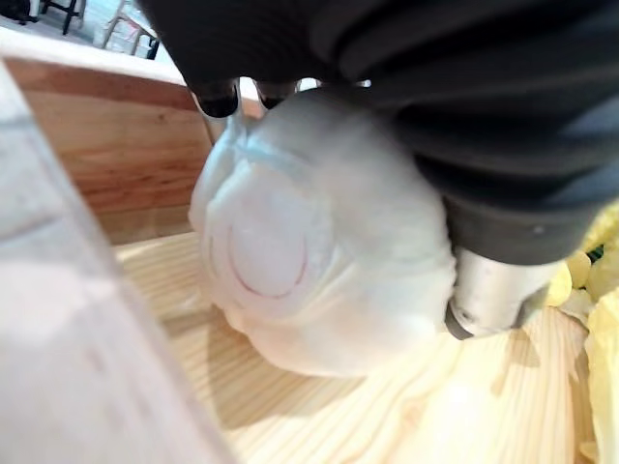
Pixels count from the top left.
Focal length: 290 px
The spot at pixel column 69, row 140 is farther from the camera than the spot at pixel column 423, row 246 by 7.3 cm.
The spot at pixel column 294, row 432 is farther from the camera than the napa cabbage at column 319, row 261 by 5.0 cm.
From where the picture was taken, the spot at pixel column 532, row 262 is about 6.7 cm away.
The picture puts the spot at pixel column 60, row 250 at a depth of 8.8 cm.
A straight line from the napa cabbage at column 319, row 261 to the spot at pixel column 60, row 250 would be 7.9 cm long.
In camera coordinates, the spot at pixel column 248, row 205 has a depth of 7.8 cm.
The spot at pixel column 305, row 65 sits 7.3 cm from the camera.
